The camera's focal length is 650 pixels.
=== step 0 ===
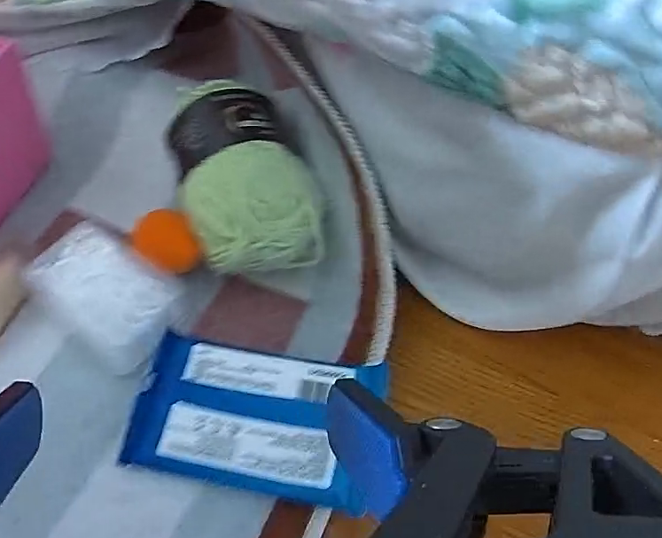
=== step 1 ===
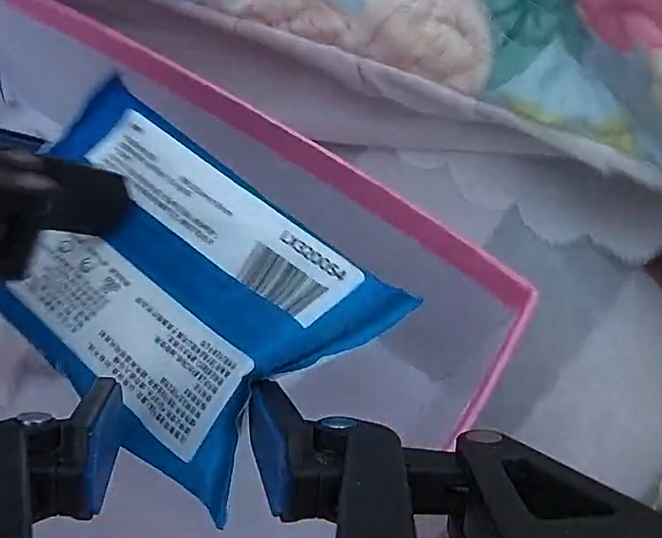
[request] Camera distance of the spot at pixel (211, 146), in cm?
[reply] Around 22.9 centimetres.
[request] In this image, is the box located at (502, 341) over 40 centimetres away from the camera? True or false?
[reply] False.
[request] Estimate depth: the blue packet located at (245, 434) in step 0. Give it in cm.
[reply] That's 31.7 centimetres.
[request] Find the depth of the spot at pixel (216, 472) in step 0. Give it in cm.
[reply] Looks like 30.6 centimetres.
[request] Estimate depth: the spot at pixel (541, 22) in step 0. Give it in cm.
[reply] 22.0 centimetres from the camera.
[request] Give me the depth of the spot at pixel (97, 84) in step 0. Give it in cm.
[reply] 45.8 centimetres or so.
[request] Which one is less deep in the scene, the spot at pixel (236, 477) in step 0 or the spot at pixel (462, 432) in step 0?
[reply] The spot at pixel (462, 432) in step 0, it seems.
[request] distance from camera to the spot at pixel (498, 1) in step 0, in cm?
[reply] Approximately 22.4 centimetres.
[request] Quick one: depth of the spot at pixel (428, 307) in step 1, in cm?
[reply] It's about 22.2 centimetres away.
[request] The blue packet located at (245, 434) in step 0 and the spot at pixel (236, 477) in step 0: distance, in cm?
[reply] Straight line: 2.2 centimetres.
